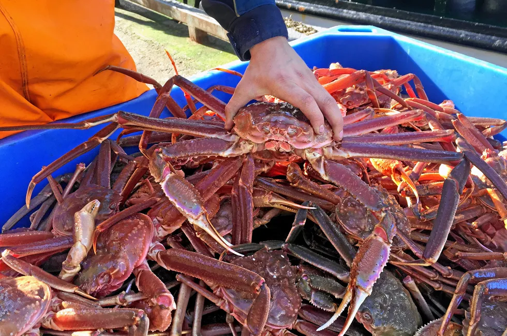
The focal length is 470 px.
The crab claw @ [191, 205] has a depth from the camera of fifty-three centimetres.
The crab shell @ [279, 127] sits fifty-five centimetres from the camera.
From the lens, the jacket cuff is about fifty-nine centimetres away.
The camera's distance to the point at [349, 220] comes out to fifty-eight centimetres.
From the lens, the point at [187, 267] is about fifty-four centimetres away.
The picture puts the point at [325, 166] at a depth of fifty-nine centimetres.
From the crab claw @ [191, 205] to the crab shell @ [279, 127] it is fourteen centimetres.
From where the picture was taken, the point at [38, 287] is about fifty-two centimetres away.
